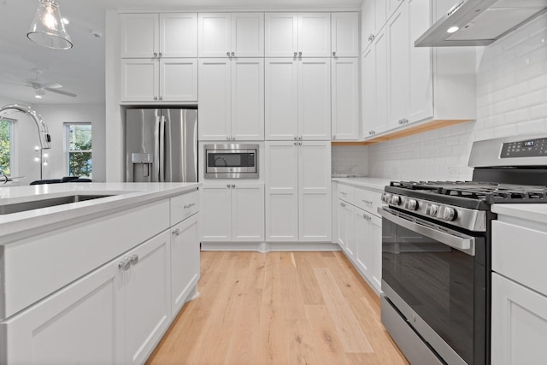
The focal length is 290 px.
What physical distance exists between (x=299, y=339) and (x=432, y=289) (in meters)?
0.83

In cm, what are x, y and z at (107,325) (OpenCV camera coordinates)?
(-59, 51, 103)

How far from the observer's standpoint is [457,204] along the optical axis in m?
1.07

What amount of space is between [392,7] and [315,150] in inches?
63.0

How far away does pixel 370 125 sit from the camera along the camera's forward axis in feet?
10.3

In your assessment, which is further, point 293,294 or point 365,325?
point 293,294

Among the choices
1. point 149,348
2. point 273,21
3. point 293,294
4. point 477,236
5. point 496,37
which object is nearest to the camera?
point 477,236

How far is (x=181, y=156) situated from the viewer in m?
3.49

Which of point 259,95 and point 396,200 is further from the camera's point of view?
point 259,95

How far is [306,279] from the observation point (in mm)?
2621

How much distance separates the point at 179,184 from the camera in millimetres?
2094

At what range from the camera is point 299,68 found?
11.5 ft

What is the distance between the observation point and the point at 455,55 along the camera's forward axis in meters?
1.93

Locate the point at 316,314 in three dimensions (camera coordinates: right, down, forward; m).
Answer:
(0.29, 0.90, 1.98)

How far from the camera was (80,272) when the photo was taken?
0.89 m

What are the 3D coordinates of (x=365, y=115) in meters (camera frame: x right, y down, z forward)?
(1.05, -0.76, 3.32)

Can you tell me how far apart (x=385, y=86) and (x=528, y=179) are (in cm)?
155

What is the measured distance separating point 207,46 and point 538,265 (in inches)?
142

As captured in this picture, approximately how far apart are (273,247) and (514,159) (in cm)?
258

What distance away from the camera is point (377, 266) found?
213cm

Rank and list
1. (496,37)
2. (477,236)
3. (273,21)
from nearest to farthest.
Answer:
(477,236) → (496,37) → (273,21)

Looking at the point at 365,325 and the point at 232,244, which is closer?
the point at 365,325

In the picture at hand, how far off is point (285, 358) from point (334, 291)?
0.95 m
